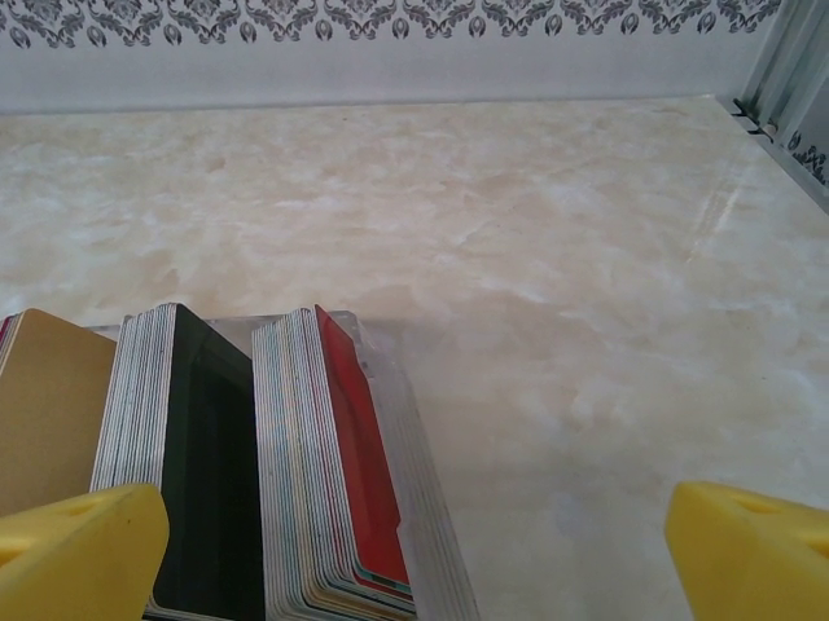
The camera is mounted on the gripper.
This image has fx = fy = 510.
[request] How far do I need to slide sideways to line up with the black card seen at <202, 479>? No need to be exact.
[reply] 0.05m to the left
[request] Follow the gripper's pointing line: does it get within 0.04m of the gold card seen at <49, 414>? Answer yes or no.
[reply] no
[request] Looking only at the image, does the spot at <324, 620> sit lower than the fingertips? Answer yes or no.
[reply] yes
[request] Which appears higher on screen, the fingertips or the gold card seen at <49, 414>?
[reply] the gold card seen at <49, 414>
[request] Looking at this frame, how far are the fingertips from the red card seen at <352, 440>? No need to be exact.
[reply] 0.05m
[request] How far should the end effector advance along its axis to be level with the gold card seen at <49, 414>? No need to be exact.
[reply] 0.04m
